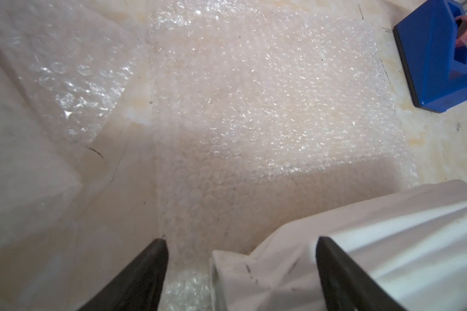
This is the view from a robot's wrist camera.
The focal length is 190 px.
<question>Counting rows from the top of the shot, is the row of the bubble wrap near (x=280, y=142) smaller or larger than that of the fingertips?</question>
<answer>Smaller.</answer>
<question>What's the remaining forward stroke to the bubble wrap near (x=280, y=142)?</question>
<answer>Approximately 105 millimetres.</answer>
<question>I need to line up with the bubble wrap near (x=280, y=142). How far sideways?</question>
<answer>40 millimetres to the right.</answer>
